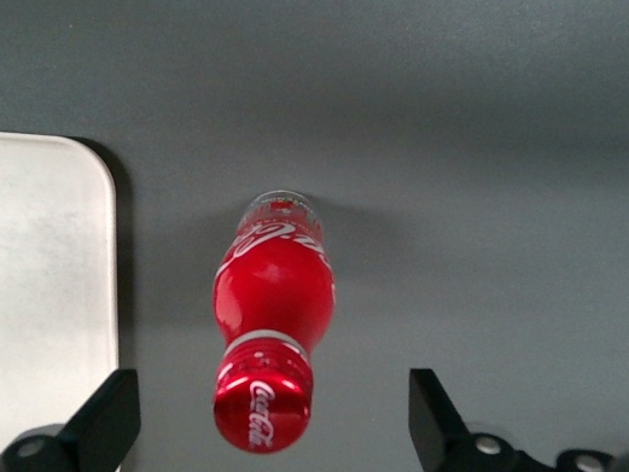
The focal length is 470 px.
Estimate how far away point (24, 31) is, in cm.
25.9
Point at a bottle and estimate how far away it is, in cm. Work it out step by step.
Location: (274, 285)
Edges: (217, 322), (328, 322)
Span in pixels = 328 - 217 = 111 px
Actual span ≈ 4.1 cm
Distance from the camera = focal length × actual span / span in pixels = 470 × 4.1 / 111 = 17.4 cm
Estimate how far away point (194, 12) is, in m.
0.260
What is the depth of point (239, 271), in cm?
17.4
